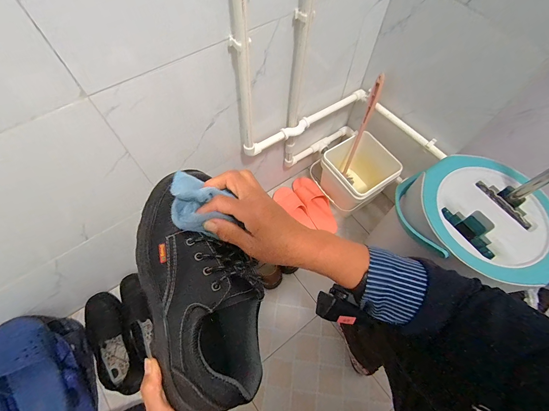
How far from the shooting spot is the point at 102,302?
76.3cm

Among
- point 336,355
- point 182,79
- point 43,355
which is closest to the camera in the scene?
point 182,79

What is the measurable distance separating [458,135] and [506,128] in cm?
13.3

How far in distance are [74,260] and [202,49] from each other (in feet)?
2.132

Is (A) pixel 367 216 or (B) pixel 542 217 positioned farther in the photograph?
(A) pixel 367 216

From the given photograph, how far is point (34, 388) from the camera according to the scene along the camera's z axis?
0.574m

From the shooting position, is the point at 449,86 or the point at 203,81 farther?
the point at 449,86

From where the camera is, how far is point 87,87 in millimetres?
392

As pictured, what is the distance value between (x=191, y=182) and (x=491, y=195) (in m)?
0.586

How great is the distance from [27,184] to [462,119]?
1.210m

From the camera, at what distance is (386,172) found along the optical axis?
2.910 ft

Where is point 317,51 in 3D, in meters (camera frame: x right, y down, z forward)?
(0.123, -0.440, 0.785)

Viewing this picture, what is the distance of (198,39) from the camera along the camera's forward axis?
0.453 meters

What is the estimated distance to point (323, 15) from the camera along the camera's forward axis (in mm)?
703

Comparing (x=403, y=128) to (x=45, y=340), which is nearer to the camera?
(x=45, y=340)

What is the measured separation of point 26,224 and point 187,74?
691 millimetres

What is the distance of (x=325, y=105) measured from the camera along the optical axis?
2.908 ft

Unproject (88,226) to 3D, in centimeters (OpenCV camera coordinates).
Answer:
(-61.4, 7.0, 90.5)

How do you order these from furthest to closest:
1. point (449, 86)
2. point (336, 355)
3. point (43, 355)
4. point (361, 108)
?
point (361, 108)
point (336, 355)
point (449, 86)
point (43, 355)

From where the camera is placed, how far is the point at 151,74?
17.66 inches

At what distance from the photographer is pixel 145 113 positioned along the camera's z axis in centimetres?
48.4

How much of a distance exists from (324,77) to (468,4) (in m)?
0.374

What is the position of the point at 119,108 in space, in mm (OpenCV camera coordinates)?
(-250, -157, 445)
